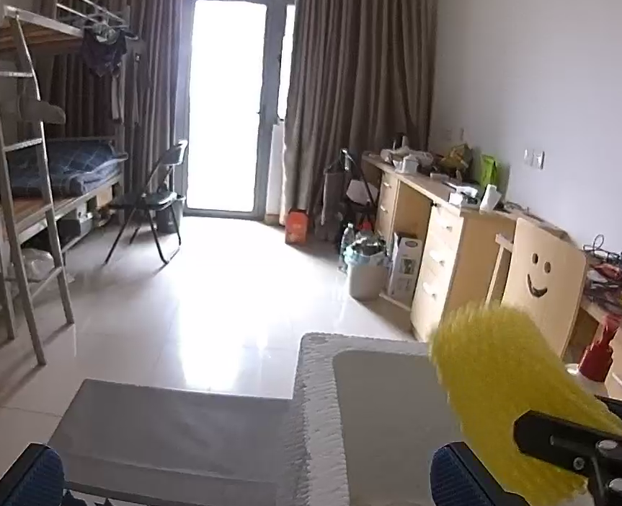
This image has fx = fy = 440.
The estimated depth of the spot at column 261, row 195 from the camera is 3.9 metres.
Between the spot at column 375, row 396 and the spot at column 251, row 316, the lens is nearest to the spot at column 375, row 396.
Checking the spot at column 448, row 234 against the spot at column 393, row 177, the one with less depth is the spot at column 448, row 234.
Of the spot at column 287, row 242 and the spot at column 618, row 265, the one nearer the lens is the spot at column 618, row 265.
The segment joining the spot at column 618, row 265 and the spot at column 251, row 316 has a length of 1.7 metres.
